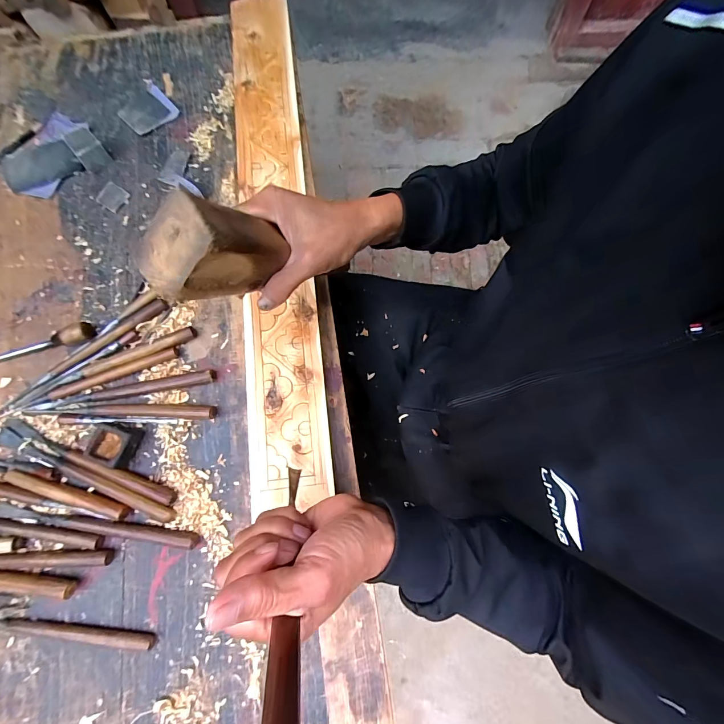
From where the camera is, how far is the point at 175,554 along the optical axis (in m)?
0.414

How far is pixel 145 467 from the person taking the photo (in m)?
0.440

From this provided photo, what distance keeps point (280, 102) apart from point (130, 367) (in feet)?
1.517

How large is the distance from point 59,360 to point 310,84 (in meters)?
1.248

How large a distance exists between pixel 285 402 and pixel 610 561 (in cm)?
33.8

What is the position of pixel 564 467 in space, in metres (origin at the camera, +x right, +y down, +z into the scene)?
(0.140, 0.073, 0.235)

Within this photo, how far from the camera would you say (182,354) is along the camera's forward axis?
18.72 inches

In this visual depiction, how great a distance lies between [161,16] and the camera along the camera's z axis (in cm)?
99.8

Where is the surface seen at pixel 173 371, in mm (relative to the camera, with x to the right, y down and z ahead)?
(-260, 13, 467)

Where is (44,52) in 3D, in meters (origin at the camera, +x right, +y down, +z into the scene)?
(-0.573, -0.560, 0.613)

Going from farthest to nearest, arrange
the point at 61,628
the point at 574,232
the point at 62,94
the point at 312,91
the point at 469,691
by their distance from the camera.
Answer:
the point at 312,91 → the point at 469,691 → the point at 62,94 → the point at 61,628 → the point at 574,232

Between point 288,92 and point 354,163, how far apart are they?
1.834 ft

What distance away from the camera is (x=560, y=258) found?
26.6 centimetres

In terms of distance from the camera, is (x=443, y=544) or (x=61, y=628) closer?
(x=443, y=544)

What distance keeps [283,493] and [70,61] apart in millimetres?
838

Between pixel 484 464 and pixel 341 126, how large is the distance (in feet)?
4.031

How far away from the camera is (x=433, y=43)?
49.77 inches

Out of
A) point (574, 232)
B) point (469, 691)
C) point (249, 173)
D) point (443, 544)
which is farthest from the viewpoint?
point (469, 691)

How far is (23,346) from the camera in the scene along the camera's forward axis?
47.4cm

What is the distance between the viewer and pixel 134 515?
42.6cm

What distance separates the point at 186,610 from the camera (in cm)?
39.9

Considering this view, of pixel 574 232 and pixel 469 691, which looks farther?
pixel 469 691
